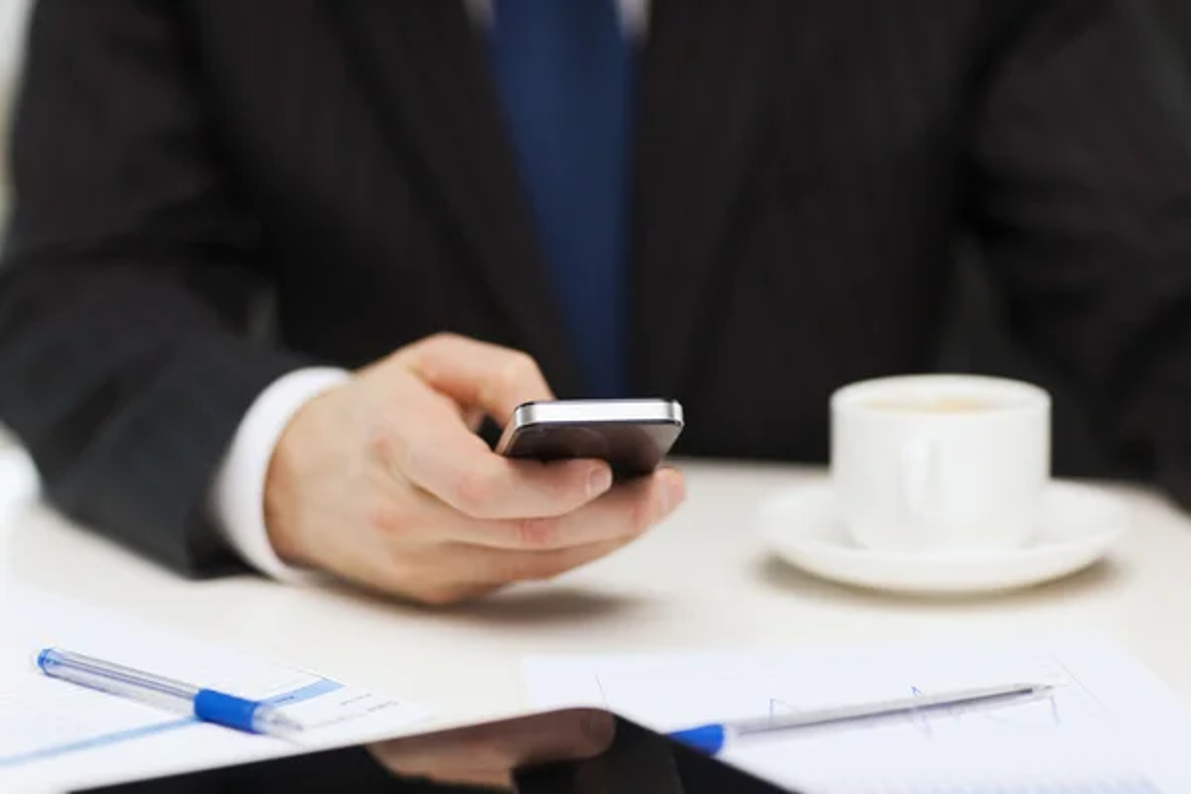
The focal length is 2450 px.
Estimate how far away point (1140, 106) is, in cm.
122.9
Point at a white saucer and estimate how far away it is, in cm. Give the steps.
Location: (947, 570)
Endpoints: (769, 542), (1118, 538)
Size in pixels = sqrt((1118 - 769)**2 + (542 - 538)**2) = 349 px
True size ~ 13.7 cm
Distance = focal length * true size / size in pixels = 2450 * 13.7 / 349 = 96.2 cm
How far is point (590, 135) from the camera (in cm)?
131.5
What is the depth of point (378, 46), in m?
1.279
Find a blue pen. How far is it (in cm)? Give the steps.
Location: (860, 711)
Endpoints: (669, 735), (1051, 687)
Size in pixels = sqrt((1051 - 669)**2 + (735 - 687)**2) = 385 px
True size ~ 12.5 cm
Distance = focal length * true size / size in pixels = 2450 * 12.5 / 385 = 79.5 cm
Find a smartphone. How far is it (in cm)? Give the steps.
Location: (596, 431)
Endpoints: (501, 435), (681, 431)
Size in pixels = sqrt((681 - 501)**2 + (435 - 431)**2) = 180 px
True size ~ 6.2 cm
Distance = focal length * true size / size in pixels = 2450 * 6.2 / 180 = 84.4 cm
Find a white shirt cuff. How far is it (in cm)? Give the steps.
Location: (255, 469)
Endpoints: (241, 556), (288, 374)
Size in pixels = sqrt((288 - 241)**2 + (556 - 374)**2) = 188 px
True size ~ 7.9 cm
Distance = focal length * true size / size in pixels = 2450 * 7.9 / 188 = 103.0 cm
